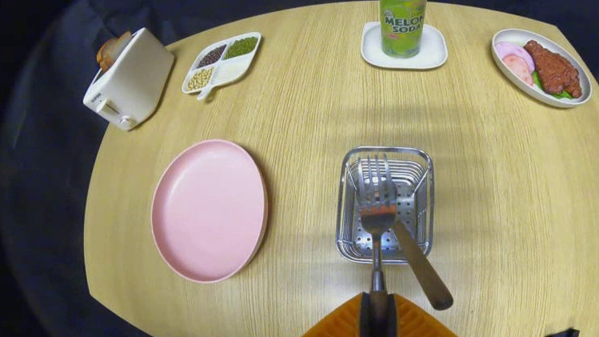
Which of the pink plate at (x=209, y=209) or the worktop at (x=501, y=214) is the shorter distance from the camera? Answer: the worktop
Need depth of the point at (x=254, y=190) from the camera. Answer: roughly 32.9 centimeters
What's the camera's distance to the point at (x=389, y=102)? Answer: roughly 32.9 centimeters
